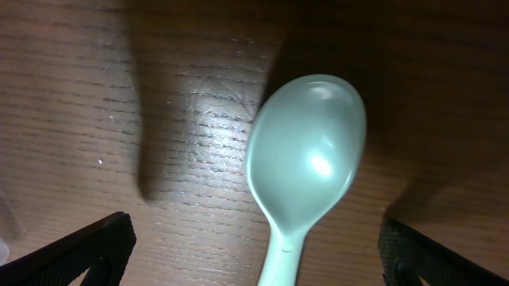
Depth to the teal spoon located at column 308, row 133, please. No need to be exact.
approximately 7 centimeters
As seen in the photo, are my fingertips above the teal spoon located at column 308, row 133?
no
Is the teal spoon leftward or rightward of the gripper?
right
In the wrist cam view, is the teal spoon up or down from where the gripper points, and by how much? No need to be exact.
up: 4 centimeters
